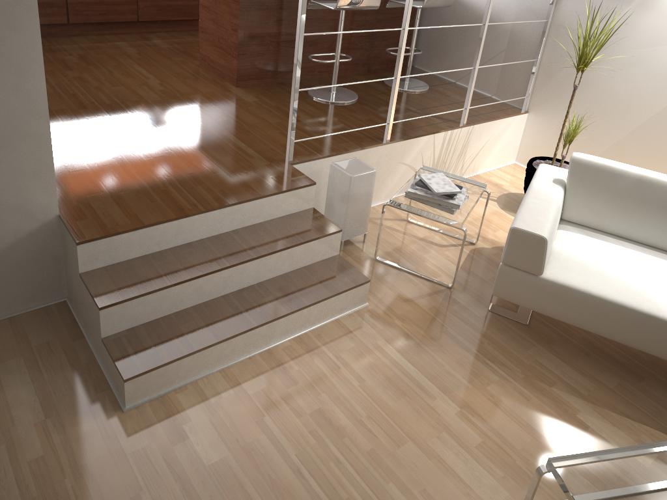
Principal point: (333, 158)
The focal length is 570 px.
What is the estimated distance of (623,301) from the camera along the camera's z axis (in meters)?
2.47

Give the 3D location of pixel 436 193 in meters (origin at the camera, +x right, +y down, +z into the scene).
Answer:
(0.54, 0.18, 2.96)

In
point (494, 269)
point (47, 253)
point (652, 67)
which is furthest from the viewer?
point (652, 67)

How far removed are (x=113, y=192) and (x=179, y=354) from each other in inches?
34.7

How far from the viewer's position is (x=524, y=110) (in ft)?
14.9

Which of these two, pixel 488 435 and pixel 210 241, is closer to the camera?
pixel 488 435

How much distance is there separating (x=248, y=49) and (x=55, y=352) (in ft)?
8.28

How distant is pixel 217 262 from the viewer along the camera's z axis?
2528 mm

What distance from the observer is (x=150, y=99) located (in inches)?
151

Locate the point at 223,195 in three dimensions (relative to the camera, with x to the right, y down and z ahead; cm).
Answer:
(-54, 18, 277)

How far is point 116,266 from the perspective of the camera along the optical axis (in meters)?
2.43

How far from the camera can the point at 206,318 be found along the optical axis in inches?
95.2

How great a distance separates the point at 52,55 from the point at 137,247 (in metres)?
2.71

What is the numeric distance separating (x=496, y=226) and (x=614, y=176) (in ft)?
3.11

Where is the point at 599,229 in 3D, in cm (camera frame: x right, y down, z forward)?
(139, 37, 299)

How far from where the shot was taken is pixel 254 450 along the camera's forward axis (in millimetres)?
2043

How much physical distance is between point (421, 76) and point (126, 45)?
2.62 meters

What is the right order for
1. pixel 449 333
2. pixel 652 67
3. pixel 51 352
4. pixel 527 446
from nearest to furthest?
pixel 527 446 → pixel 51 352 → pixel 449 333 → pixel 652 67

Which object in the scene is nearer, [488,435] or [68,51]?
[488,435]

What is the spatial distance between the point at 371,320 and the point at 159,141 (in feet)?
5.11

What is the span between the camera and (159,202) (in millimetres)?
2654

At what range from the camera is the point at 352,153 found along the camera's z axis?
11.4 feet
